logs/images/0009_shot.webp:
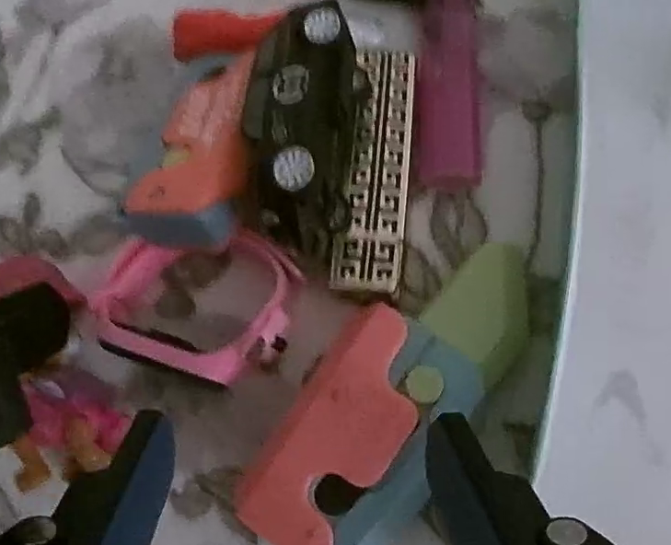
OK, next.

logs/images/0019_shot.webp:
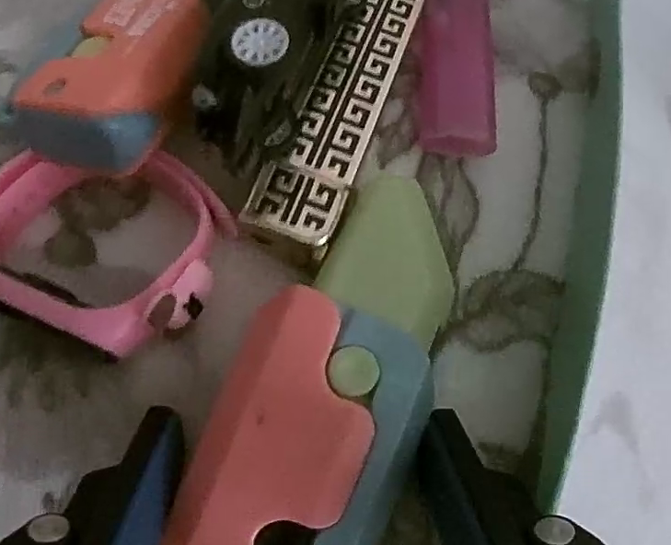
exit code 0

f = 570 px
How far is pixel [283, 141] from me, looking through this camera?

About 11.7 cm.

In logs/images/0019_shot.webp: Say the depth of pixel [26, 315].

About 10.7 cm.

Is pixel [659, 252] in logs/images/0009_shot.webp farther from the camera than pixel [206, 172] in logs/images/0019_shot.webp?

Yes.

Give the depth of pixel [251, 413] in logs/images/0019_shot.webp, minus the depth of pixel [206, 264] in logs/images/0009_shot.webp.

-8.0 cm.

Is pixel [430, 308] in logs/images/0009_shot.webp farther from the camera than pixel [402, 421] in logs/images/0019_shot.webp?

Yes.

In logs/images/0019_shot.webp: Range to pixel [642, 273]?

About 13.5 cm.

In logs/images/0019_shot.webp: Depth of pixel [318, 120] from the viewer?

About 12.6 cm.

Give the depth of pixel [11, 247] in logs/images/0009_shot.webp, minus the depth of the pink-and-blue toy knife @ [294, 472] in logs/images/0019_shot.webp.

10.0 cm.

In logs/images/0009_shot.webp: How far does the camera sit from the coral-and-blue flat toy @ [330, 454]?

About 14.1 cm.

